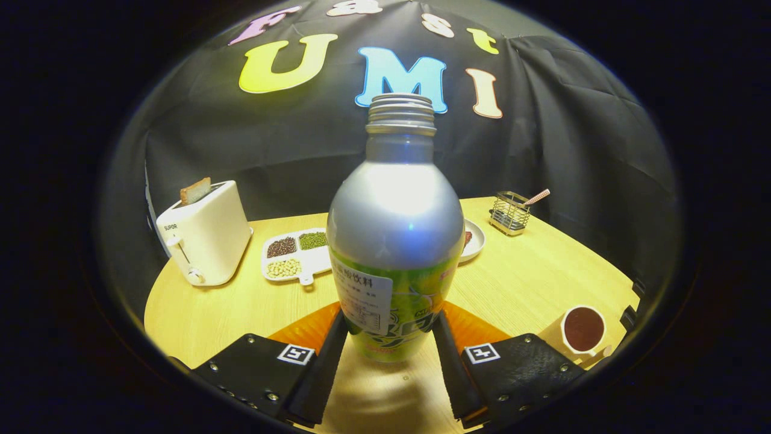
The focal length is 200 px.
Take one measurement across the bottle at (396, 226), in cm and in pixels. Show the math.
Actual size ≈ 5.8 cm
Endpoints: (327, 238), (463, 215)
Size in the image = sqrt((463 - 327)^2 + (238 - 215)^2) = 138 px
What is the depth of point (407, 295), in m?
0.080
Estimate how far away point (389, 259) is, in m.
0.070
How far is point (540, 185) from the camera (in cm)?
78.4
